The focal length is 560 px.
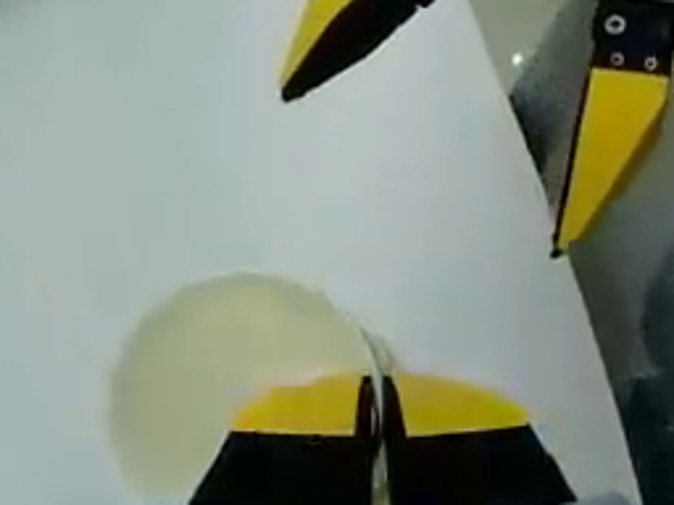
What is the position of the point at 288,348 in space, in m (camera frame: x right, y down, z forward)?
(-0.012, 0.025, 0.141)

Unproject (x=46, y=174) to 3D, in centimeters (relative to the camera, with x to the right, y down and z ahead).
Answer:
(-22.2, -4.8, 38.3)

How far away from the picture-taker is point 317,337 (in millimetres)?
139

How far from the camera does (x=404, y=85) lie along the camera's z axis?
366 mm

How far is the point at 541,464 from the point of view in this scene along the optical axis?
7.8 cm

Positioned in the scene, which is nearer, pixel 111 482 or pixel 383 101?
pixel 111 482

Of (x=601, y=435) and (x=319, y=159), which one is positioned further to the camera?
(x=319, y=159)

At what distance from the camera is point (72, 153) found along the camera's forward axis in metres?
0.389

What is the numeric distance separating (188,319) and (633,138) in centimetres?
11.8

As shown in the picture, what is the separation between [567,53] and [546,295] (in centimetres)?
14.5

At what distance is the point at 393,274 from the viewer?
11.86 inches

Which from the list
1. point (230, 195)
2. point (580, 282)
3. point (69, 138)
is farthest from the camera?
point (69, 138)

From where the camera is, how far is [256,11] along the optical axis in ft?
1.427

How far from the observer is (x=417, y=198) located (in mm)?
322

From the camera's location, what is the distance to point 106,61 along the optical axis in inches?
17.24

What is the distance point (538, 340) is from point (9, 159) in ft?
1.340

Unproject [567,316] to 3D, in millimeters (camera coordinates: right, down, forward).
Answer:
(117, 38, 272)

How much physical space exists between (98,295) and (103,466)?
10.7 cm

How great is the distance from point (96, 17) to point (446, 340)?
17.57 inches

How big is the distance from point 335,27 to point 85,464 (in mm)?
261

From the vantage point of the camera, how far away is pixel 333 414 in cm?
10.3

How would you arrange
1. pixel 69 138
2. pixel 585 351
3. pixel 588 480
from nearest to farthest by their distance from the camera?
pixel 588 480
pixel 585 351
pixel 69 138

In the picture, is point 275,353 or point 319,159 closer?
point 275,353
